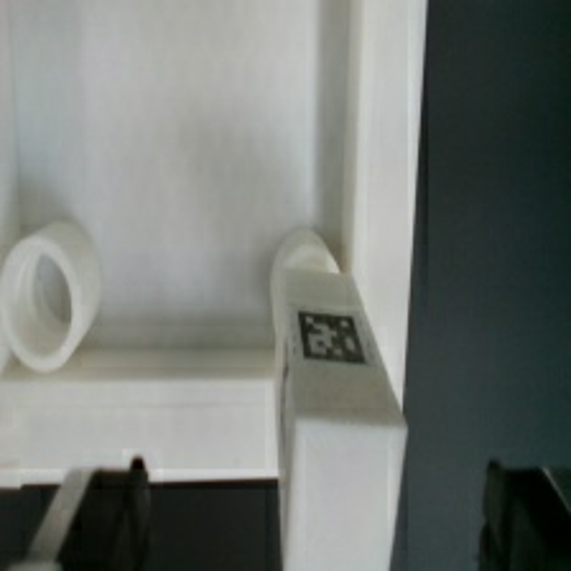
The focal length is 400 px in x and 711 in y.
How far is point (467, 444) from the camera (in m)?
0.23
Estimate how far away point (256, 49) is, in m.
0.19
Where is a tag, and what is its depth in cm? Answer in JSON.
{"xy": [327, 337], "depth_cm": 13.2}
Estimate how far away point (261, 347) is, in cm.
20.3
